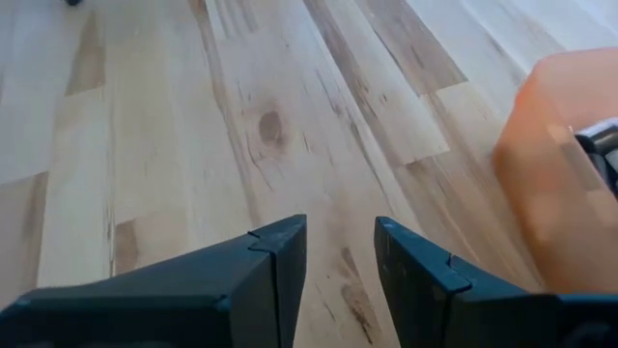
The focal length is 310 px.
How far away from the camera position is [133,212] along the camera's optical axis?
198 mm

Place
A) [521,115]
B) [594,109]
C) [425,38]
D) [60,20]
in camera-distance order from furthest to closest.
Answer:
1. [60,20]
2. [425,38]
3. [594,109]
4. [521,115]

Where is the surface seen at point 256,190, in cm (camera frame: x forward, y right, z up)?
(20.2, -3.8, -1.0)

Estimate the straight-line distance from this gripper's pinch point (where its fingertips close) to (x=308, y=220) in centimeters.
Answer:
8.4

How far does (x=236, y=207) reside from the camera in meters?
0.20

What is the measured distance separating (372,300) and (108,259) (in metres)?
0.15

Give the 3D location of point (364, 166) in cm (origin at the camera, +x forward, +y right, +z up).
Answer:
(20.8, 3.2, 0.6)

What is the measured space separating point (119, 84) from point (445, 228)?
26.6 centimetres

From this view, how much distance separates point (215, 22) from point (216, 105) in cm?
9.9

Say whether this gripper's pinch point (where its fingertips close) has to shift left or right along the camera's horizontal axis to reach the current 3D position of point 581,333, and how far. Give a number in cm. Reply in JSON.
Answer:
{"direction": "right", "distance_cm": 2.1}

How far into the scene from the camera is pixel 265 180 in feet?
0.67

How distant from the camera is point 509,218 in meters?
0.19

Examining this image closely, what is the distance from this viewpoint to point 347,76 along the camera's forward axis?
0.808 feet

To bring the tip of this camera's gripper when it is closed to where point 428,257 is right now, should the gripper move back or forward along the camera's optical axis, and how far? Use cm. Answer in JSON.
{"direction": "back", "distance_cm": 3.6}

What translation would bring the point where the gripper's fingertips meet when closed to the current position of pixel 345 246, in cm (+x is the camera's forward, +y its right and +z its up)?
(7.5, 0.7, -2.2)

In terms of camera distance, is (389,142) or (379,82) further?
(379,82)

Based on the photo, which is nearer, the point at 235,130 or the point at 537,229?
the point at 537,229

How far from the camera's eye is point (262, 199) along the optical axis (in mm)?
199

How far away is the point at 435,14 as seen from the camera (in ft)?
0.91

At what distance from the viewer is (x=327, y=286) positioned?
0.17 m

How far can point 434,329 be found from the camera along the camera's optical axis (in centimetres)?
6.5

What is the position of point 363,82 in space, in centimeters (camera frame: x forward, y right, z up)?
(24.3, 3.7, 7.2)

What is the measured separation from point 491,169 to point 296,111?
13.8 cm

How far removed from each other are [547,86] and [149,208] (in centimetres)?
23.7

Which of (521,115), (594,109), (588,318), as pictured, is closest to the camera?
(588,318)

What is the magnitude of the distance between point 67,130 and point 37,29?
137mm
